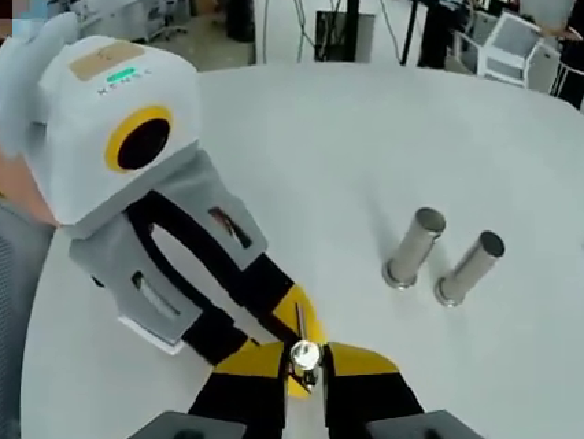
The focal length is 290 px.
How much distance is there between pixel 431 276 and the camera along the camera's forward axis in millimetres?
203

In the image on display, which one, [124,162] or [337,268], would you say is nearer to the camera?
[124,162]

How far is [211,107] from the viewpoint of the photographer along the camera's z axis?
360mm

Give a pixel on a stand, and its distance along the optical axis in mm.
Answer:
(350, 18), 656 mm

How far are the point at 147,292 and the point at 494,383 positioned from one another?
0.224 meters

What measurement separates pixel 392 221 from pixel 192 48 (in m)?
3.257

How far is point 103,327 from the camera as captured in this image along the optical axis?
0.560ft

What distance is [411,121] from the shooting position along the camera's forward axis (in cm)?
34.6

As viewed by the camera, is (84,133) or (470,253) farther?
(470,253)

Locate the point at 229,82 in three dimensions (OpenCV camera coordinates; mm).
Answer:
(-97, -213, 412)

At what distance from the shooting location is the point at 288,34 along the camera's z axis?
162.5cm

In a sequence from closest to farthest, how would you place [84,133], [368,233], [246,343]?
[84,133], [246,343], [368,233]

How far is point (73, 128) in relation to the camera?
0.061 metres

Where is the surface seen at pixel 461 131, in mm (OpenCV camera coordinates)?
(236, -122, 342)

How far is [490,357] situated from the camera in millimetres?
157

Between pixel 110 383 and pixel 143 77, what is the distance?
0.614 ft

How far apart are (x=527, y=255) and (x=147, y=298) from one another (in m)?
0.305

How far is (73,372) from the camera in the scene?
14.4 centimetres
